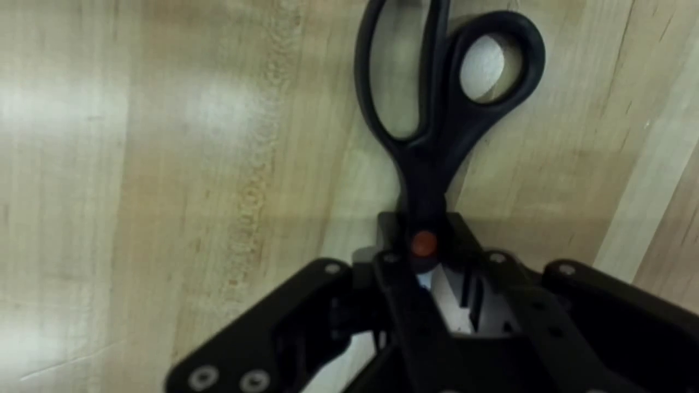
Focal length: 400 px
> Need depth of the black scissors at (425, 170) from the camera.
Options: 0.152 meters | 0.223 meters
0.152 meters
> Camera-to-surface at (224, 148) range?
Options: 0.266 meters | 0.153 meters
0.153 meters
> What distance is there between the surface at (583, 71) and the black scissors at (425, 170)?
Options: 0.352 meters | 0.169 meters | 0.039 meters | 0.082 meters
0.082 meters
> Does the surface at (430, 73) or the surface at (102, 346) sit farther from the camera?
Options: the surface at (102, 346) | the surface at (430, 73)
the surface at (102, 346)
> What is the direct line distance between the surface at (102, 346) and the surface at (616, 70)?
Options: 0.117 meters | 0.246 meters
0.246 meters
> depth of the surface at (396, 105)
Options: 0.159 meters | 0.019 meters | 0.039 meters | 0.078 meters
0.159 meters
> Need depth of the surface at (84, 241) from the camera.
Options: 0.247 meters | 0.392 meters | 0.155 meters | 0.624 meters
0.155 meters
